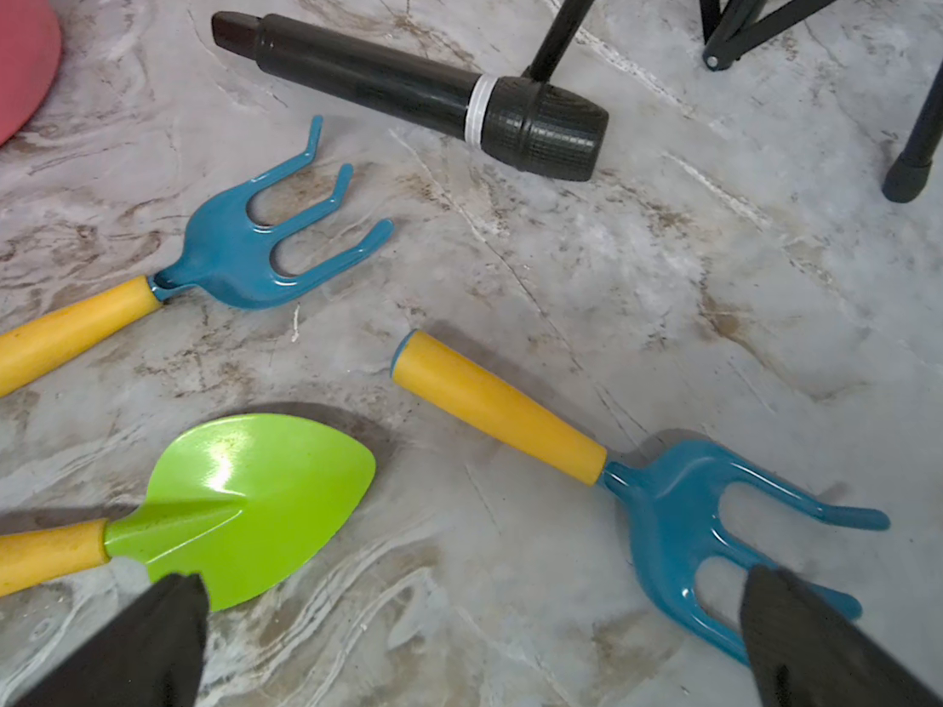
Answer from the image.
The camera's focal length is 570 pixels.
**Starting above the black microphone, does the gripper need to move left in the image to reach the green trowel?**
Yes.

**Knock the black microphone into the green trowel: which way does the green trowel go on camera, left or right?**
Left.

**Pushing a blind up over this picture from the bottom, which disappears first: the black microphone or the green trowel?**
The green trowel.

